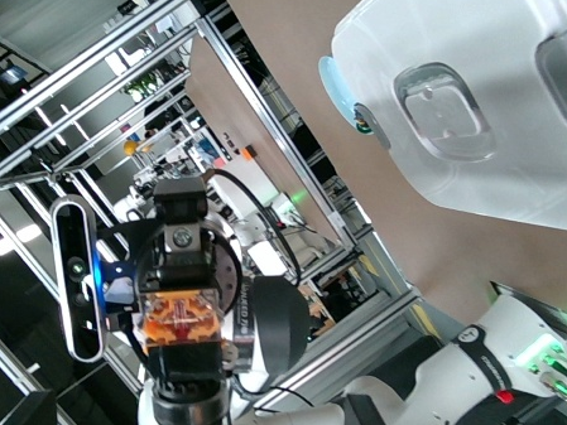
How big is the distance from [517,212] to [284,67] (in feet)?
3.336

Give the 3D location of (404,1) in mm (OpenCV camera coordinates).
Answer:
(92, -162, 390)

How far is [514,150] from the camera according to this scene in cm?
38.7

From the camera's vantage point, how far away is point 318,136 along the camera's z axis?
150.0cm

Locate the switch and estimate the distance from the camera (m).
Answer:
[188,317], 0.205 m

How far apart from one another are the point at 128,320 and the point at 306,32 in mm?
855

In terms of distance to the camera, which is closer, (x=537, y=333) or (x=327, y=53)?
(x=537, y=333)

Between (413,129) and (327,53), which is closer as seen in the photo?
(413,129)

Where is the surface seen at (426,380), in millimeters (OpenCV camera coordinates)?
(265, 315, 929)

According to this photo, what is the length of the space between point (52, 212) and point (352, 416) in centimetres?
26.2

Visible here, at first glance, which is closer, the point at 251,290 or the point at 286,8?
the point at 251,290

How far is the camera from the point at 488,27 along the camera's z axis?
0.329m

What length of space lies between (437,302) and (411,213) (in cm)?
42.0

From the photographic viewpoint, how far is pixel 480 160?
43.7 cm

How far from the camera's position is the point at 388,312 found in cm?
168.0

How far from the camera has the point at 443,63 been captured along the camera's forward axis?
39.6 centimetres

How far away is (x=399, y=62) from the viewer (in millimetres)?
455

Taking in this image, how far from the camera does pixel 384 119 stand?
56.3 cm
